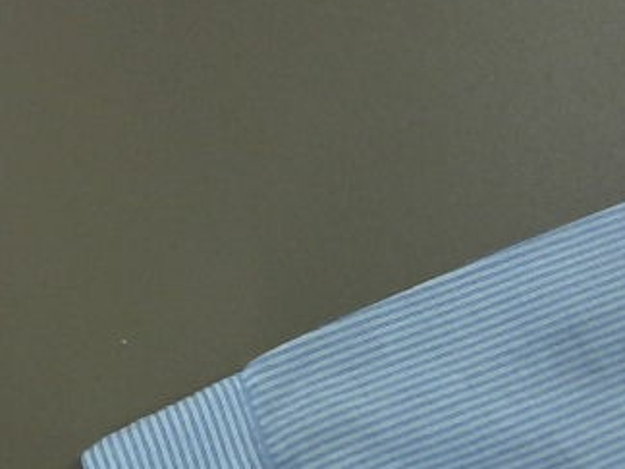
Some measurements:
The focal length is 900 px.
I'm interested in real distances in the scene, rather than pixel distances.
Q1. Let me check the distance from the spot at pixel (245, 446) to the spot at pixel (64, 352).
A1. Around 5.2 cm, point to point.

Q2. At what distance from the camera does the spot at pixel (161, 47) appear?
A2. 25.0 cm, roughly.

Q3. Which is more close to camera, the spot at pixel (64, 352) or the spot at pixel (384, 137)?
A3. I'd say the spot at pixel (64, 352).

Q4. What's the camera depth reading for the spot at pixel (33, 381)?
A4. 21.8 cm, roughly.

Q5. What depth does the camera see the spot at pixel (510, 456) at?
A5. About 23.0 cm.

Q6. What distance is the spot at pixel (245, 446) from the camera at?
A6. 21.8 cm or so.

